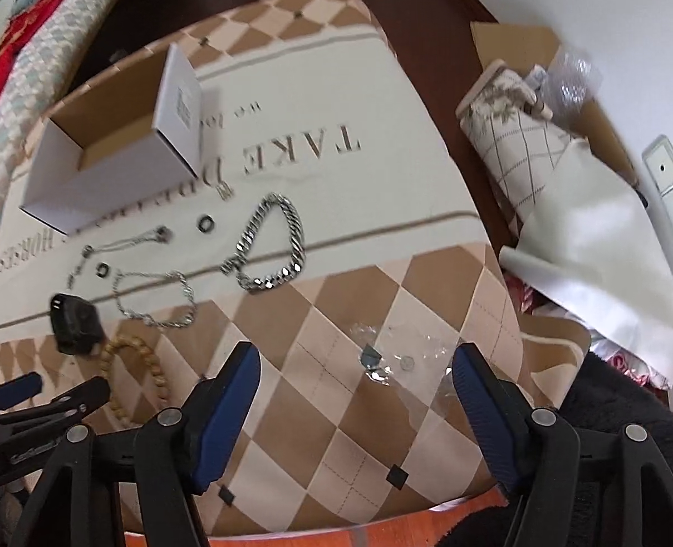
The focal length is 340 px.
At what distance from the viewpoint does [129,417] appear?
0.23 metres

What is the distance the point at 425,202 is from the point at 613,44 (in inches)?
25.45

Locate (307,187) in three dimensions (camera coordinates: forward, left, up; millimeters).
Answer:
(257, 23, 66)

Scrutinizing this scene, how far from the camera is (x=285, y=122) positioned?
0.911 feet

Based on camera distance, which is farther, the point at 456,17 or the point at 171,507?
the point at 456,17

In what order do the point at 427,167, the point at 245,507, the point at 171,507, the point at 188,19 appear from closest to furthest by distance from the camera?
the point at 171,507, the point at 245,507, the point at 427,167, the point at 188,19

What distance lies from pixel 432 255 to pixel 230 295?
0.481 ft

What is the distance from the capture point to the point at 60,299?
224mm

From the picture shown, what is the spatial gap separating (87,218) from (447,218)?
33.0cm

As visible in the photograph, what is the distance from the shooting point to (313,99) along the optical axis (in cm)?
28.2

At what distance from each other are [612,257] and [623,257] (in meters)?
0.02

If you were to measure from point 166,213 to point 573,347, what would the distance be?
37.0 centimetres

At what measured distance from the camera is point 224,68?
313 millimetres

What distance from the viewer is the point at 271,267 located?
0.799 ft

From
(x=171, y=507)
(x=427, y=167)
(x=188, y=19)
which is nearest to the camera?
(x=171, y=507)

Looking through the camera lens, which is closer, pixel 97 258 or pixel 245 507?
pixel 245 507

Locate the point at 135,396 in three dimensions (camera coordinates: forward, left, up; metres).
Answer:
(0.229, 0.162, -0.100)

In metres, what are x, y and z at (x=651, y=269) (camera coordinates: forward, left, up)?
(0.400, -0.533, -0.002)

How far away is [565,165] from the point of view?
0.49 m

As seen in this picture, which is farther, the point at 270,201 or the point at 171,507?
the point at 270,201

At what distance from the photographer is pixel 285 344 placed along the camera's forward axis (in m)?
0.23

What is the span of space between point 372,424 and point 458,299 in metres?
0.10

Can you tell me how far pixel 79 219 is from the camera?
10.58 inches
